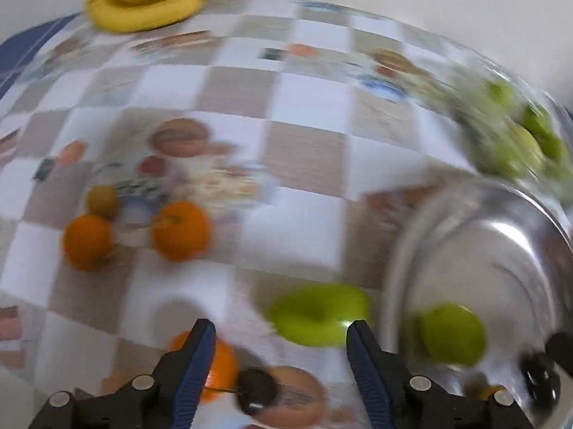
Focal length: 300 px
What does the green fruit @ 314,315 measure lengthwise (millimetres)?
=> 56 millimetres end to end.
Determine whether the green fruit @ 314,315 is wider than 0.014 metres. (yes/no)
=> yes
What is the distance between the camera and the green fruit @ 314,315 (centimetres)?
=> I'd say 15.1 centimetres.
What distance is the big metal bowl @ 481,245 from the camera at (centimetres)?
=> Estimated at 20.2 centimetres.
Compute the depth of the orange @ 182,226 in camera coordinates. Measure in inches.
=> I'd say 6.5 inches.
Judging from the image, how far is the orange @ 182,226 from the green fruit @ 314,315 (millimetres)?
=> That's roughly 89 millimetres.
